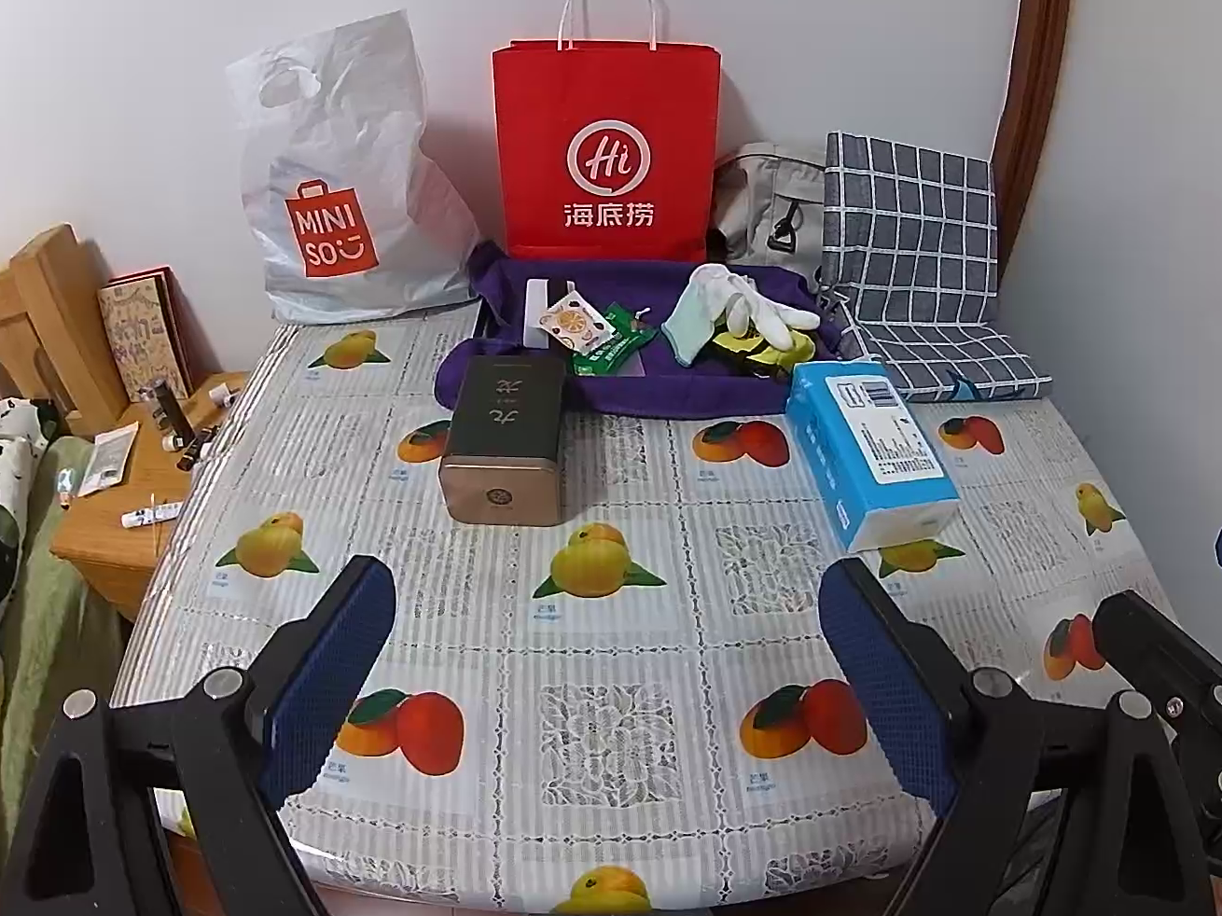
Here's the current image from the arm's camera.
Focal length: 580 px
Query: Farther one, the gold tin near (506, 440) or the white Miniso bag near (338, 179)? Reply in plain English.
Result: As for the gold tin near (506, 440) and the white Miniso bag near (338, 179), the farther away is the white Miniso bag.
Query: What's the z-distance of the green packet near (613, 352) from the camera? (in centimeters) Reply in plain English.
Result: Looking through the camera, the green packet near (613, 352) is about 53.1cm away.
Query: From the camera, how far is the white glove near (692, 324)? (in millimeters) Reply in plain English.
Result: In camera coordinates, the white glove near (692, 324) has a depth of 540mm.
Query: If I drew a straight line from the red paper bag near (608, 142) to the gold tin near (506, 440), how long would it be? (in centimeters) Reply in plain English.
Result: Going straight from the red paper bag near (608, 142) to the gold tin near (506, 440) covers 33.9cm.
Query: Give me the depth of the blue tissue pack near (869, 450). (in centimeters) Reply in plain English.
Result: Seen from the camera, the blue tissue pack near (869, 450) lies at a depth of 39.0cm.
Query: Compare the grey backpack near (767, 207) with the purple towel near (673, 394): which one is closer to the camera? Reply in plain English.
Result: Of the two, the grey backpack near (767, 207) and the purple towel near (673, 394), the one nearest the camera is the purple towel.
